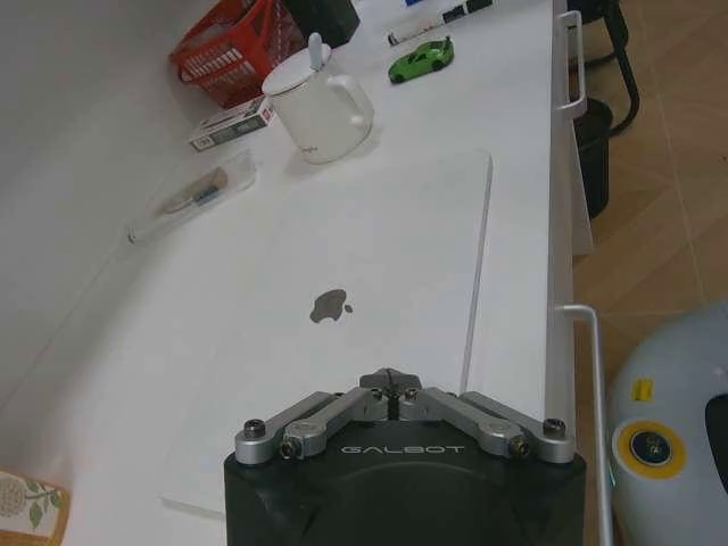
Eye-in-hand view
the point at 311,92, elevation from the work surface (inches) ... 3
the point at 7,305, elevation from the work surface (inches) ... 3
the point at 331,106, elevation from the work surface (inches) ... 2
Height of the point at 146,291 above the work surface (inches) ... 0
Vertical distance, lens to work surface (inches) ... 9
